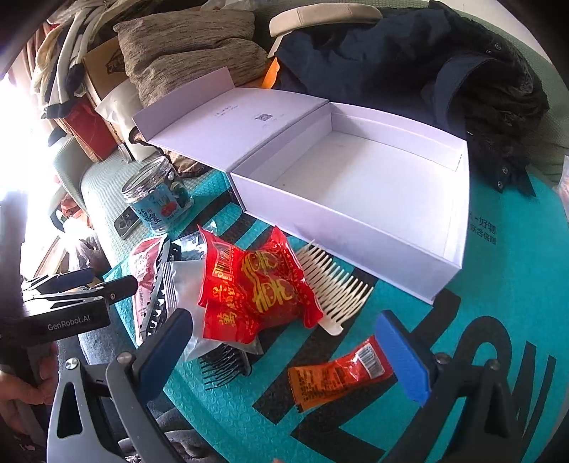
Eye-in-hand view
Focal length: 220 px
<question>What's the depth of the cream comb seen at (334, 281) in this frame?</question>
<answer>about 187 mm</answer>
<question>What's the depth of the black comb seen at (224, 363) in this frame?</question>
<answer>about 157 mm</answer>
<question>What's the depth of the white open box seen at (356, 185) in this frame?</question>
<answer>about 247 mm</answer>
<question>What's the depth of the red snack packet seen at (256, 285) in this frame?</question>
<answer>about 160 mm</answer>
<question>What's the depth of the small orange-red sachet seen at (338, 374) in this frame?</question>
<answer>about 137 mm</answer>
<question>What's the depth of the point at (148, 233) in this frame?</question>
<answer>about 283 mm</answer>
